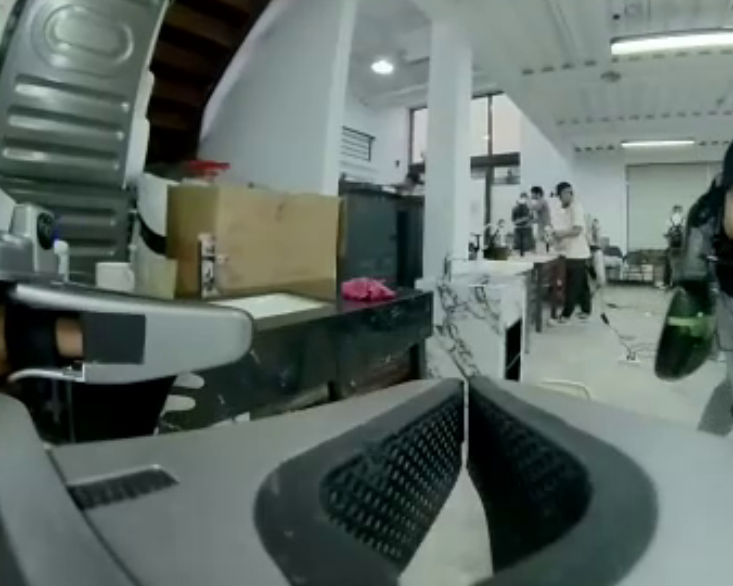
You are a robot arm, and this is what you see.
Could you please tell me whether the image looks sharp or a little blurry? A little blurry and soft.
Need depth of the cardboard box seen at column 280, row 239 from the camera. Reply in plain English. Estimated at 4.0 feet.
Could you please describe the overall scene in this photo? The photo shows a bright indoor space with white walls, a white pillar and ceiling lights, seen from behind a grey gripper with black textured pads. On the left, a cardboard box and a crumpled pink item sit on a dark surface, with a ribbed metallic object nearby. Several people are standing in the background on the right.
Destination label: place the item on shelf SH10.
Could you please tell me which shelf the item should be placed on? Shelf SH10.
